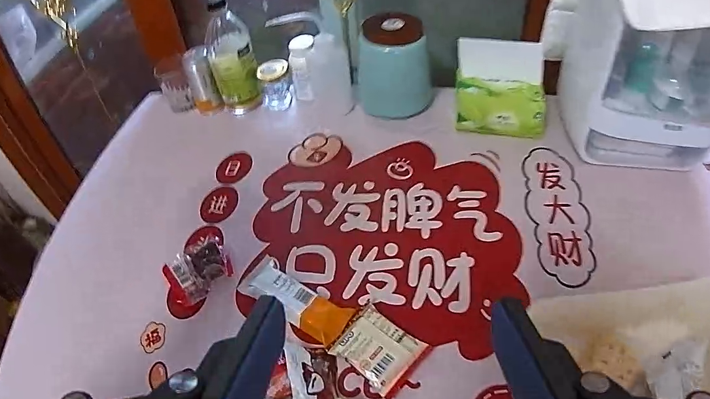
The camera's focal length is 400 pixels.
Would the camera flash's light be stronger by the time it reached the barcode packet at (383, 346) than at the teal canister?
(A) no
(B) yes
B

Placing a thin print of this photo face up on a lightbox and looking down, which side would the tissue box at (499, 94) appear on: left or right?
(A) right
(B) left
A

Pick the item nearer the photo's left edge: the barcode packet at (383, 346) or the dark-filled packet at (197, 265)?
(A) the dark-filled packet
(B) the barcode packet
A

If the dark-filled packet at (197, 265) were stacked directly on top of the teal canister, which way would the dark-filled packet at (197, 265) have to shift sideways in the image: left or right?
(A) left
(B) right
B

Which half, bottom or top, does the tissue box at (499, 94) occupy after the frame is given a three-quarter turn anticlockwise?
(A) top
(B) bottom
B

